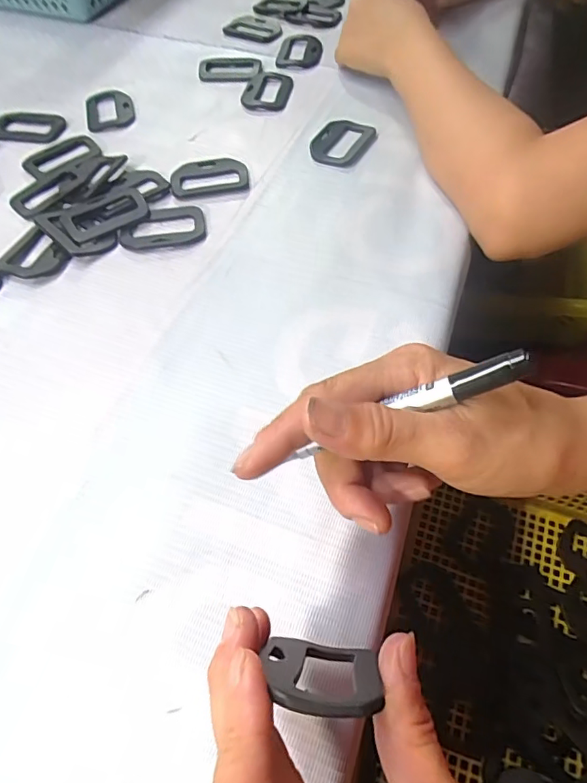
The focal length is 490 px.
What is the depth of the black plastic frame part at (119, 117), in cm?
44.9
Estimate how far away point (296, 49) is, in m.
0.496
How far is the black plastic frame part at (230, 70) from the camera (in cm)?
48.7
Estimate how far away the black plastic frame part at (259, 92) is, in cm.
45.9
